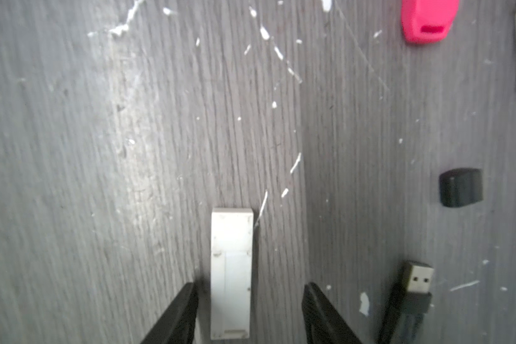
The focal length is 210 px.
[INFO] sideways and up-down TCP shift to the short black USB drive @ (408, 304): right: 7.4 cm and down: 1.1 cm
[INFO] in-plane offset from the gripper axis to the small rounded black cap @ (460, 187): right: 9.3 cm and up: 3.9 cm
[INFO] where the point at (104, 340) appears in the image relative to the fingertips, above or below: below
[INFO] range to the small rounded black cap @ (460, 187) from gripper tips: 10.3 cm
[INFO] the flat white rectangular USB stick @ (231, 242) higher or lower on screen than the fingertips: higher
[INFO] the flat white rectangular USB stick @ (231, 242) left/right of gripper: left
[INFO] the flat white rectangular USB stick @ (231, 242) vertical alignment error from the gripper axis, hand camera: up: 2.3 cm
